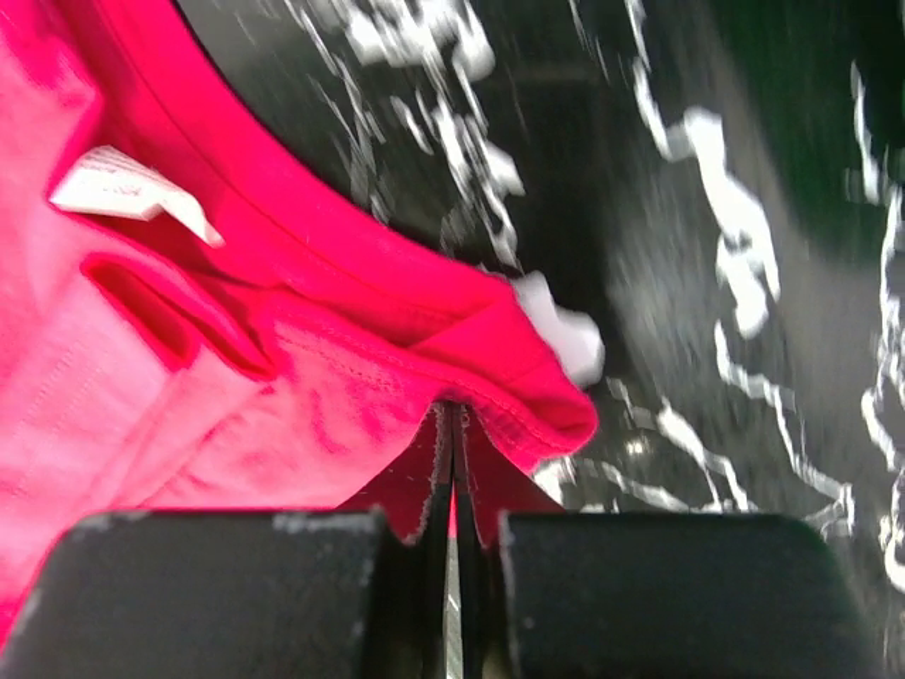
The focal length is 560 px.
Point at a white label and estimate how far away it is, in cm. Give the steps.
Pixel: (570, 333)
Edges: (530, 274), (600, 379)
Apparent size = √((600 − 530)² + (379 − 274)²) = 126 px
Actual size ≈ 3.4 cm
Distance from the camera = focal length × actual size ÷ apparent size = 560 × 3.4 ÷ 126 = 15.1 cm
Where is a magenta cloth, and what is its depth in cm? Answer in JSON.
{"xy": [259, 371], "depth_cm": 15.0}
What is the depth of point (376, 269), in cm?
14.2
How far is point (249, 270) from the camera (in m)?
0.144
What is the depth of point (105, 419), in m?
0.156
